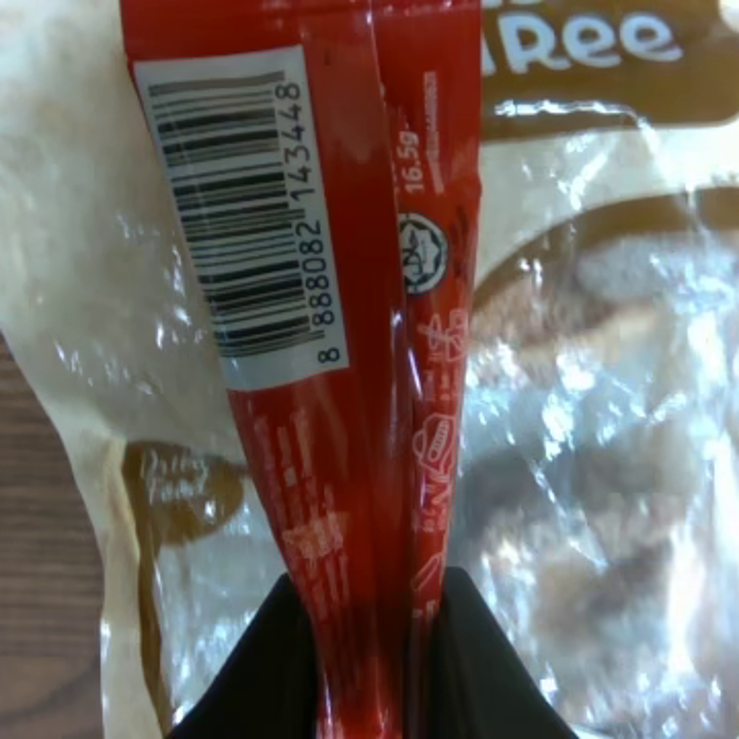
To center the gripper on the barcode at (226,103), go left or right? left
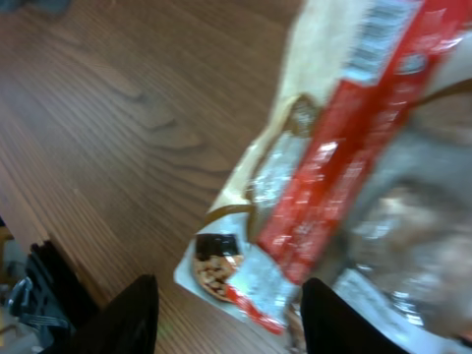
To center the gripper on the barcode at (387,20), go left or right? right
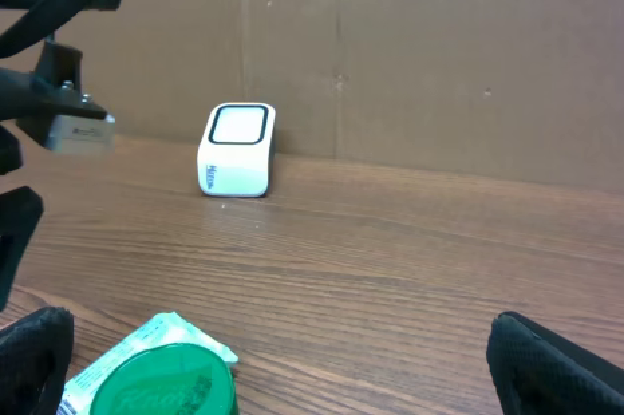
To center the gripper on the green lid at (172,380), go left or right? left
